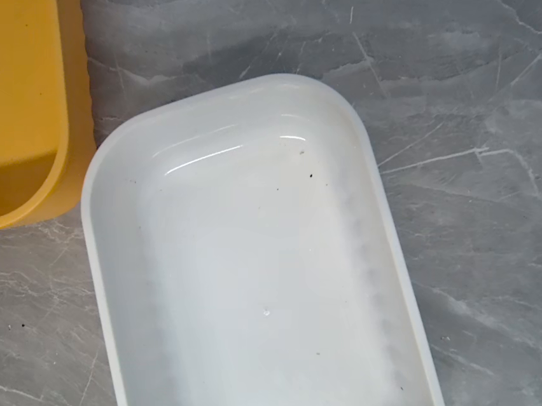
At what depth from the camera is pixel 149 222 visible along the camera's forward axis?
11.58 inches

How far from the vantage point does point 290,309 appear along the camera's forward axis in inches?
11.29

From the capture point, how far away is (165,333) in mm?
284

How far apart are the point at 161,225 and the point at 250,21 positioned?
0.499 feet

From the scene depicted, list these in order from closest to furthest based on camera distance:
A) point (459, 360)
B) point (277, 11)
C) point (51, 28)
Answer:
1. point (51, 28)
2. point (459, 360)
3. point (277, 11)

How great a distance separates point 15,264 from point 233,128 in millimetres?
181

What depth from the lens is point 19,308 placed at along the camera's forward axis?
0.299 m

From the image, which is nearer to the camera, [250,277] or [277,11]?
[250,277]

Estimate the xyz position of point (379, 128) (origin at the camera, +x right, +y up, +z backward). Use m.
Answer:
(0.075, 0.049, -0.300)

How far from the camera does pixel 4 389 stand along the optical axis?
293mm

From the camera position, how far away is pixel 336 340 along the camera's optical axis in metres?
0.283

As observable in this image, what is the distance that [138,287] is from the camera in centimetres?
27.2

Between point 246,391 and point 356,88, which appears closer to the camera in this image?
point 246,391

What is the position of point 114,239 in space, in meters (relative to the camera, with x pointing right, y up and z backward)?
(-0.094, -0.021, -0.256)

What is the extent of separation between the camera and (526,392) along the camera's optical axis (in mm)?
276

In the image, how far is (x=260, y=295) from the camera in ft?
0.947

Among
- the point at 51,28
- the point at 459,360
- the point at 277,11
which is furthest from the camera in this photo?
the point at 277,11

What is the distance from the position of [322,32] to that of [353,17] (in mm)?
24

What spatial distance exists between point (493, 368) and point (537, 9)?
23.1 centimetres

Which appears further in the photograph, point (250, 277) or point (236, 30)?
point (236, 30)

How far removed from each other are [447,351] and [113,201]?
0.231m

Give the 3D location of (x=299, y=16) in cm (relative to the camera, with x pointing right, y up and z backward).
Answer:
(2.0, 12.6, -31.3)

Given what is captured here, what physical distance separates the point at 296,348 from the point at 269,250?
0.208 ft
